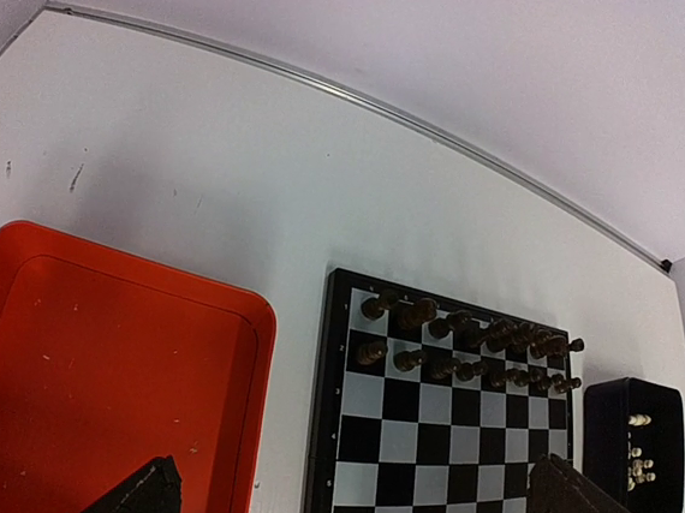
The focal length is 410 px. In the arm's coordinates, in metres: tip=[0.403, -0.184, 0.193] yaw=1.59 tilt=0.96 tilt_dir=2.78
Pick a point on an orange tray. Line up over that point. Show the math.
Orange tray: at (121, 361)
Where the gripper would land: (223, 458)
Gap right in the image ~ -0.074 m
Gap up in the image ~ 0.055 m
Image right, in the arm's axes = (cos(yaw), sin(yaw)) = (cos(1.59), sin(1.59)) = (-0.019, 1.000)
Image up, in the arm's axes = (-sin(yaw), cos(yaw)) = (-1.000, -0.019)
Move = gap right * image right + gap up * image up = -0.074 * (-0.019, 1.000) + 0.055 * (-1.000, -0.019) = (-0.054, -0.075) m
New position = tip + move = (0.403, -0.184) + (-0.054, -0.075) = (0.349, -0.259) m
Length of the move = sqrt((-0.054)**2 + (-0.075)**2) = 0.092 m
Already lined up (within 0.02 m)? 0.092 >= 0.02, so no
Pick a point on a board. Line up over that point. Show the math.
Board: at (421, 460)
Where the gripper would land: (223, 458)
Gap right in the image ~ 0.142 m
Gap up in the image ~ 0.001 m
Image right, in the arm's axes = (cos(yaw), sin(yaw)) = (cos(1.59), sin(1.59)) = (-0.019, 1.000)
Image up, in the arm's axes = (-sin(yaw), cos(yaw)) = (-1.000, -0.019)
Move = gap right * image right + gap up * image up = 0.142 * (-0.019, 1.000) + 0.001 * (-1.000, -0.019) = (-0.004, 0.142) m
New position = tip + move = (0.403, -0.184) + (-0.004, 0.142) = (0.399, -0.042) m
Length of the move = sqrt((-0.004)**2 + 0.142**2) = 0.142 m
Already lined up (within 0.02 m)? 0.142 >= 0.02, so no
